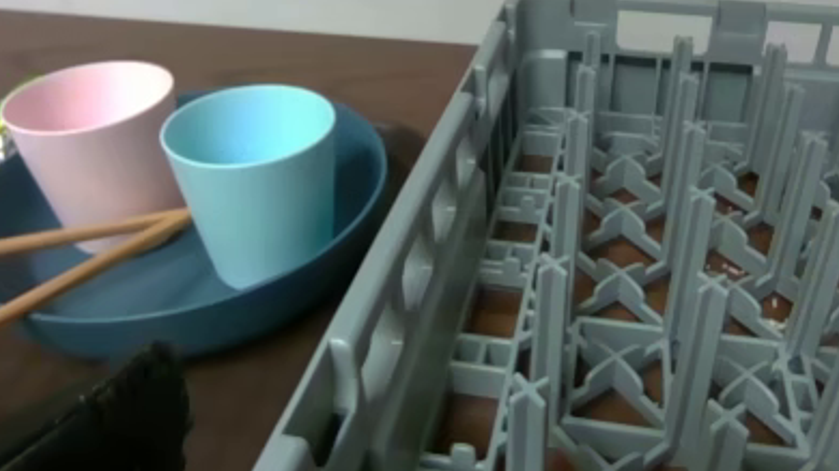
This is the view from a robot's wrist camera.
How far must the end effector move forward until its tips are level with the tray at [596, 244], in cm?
24.7 centimetres.
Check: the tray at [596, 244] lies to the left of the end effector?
No.
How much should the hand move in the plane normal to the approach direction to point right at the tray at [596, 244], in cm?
4.1 centimetres to the right / 13.4 centimetres down.
